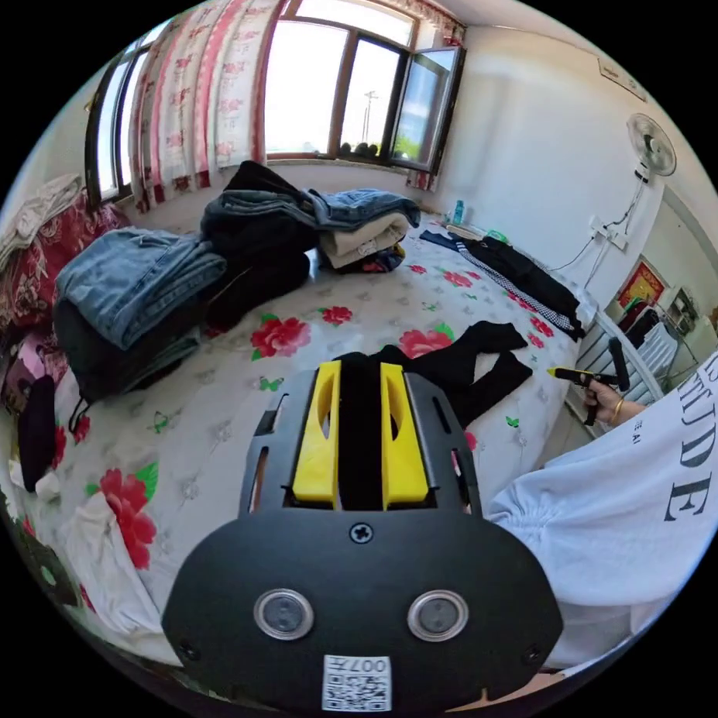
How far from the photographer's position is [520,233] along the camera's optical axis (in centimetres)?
160.3

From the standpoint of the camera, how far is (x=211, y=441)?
36.3 cm

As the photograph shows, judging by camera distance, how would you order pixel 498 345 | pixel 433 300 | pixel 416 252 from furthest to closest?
pixel 416 252 > pixel 433 300 > pixel 498 345

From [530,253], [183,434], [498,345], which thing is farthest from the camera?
[530,253]

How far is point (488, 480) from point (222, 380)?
635mm

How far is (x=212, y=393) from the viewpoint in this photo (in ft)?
1.425

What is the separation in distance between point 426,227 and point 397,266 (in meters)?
1.127

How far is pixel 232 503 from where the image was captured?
0.296 m

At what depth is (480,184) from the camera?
1.626 m

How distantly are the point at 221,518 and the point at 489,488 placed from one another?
518 millimetres

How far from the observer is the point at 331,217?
60.8 centimetres

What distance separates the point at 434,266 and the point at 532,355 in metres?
0.659

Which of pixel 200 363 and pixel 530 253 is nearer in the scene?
pixel 200 363

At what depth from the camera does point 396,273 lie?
0.903 meters

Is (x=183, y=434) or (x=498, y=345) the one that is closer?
(x=183, y=434)

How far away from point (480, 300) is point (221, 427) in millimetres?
1036

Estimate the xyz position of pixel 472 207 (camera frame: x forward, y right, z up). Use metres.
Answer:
(1.859, 1.227, 1.660)

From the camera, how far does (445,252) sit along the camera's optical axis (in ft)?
4.104

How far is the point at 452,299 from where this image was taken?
0.825 metres

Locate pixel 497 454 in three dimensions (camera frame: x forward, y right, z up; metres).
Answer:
(0.408, 0.315, -0.216)

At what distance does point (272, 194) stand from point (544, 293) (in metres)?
1.399

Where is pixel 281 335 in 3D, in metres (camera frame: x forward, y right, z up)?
(0.578, -0.213, 0.064)

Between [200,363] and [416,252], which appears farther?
[416,252]
